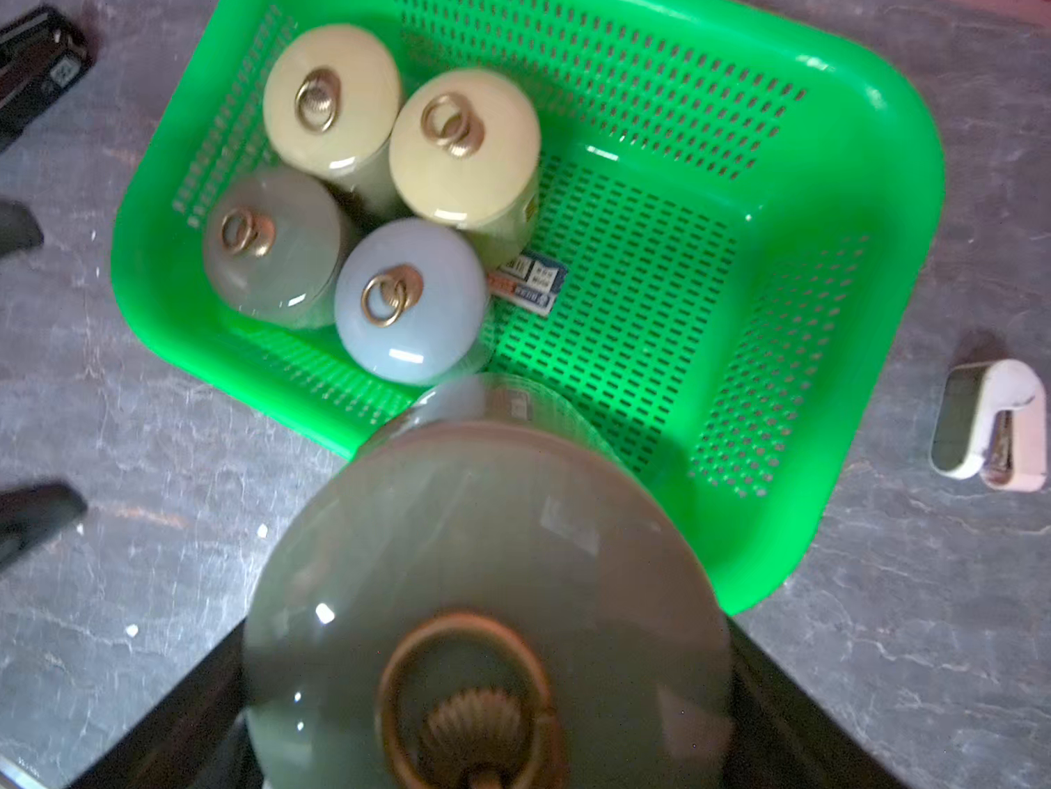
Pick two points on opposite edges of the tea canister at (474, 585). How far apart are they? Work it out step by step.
Physical size ≈ 7.4 cm
Edge pixels: (257, 585), (710, 585)
Size in pixels = 710 - 257 = 453 px
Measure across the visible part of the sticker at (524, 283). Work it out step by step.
Physical size ≈ 3.7 cm
Edge pixels: (515, 305), (537, 253)
Size in pixels = sqrt((537 - 515)^2 + (305 - 253)^2) = 56 px
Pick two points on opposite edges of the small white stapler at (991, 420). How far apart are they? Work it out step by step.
Physical size ≈ 6.8 cm
Edge pixels: (987, 486), (995, 360)
Size in pixels = sqrt((995 - 987)^2 + (486 - 360)^2) = 126 px
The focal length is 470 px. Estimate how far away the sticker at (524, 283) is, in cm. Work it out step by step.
Depth = focal length * physical size / size in pixels = 470 * 3.7 / 56 = 31.1 cm
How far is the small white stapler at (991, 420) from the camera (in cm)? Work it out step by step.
Depth = focal length * physical size / size in pixels = 470 * 6.8 / 126 = 25.4 cm
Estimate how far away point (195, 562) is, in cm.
33.3
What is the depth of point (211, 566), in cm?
33.2
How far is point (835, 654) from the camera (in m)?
0.277
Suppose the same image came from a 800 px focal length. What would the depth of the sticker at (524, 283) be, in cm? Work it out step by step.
Depth = focal length * physical size / size in pixels = 800 * 3.7 / 56 = 52.9 cm
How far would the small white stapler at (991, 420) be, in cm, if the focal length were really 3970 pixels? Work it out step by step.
Depth = focal length * physical size / size in pixels = 3970 * 6.8 / 126 = 214.3 cm
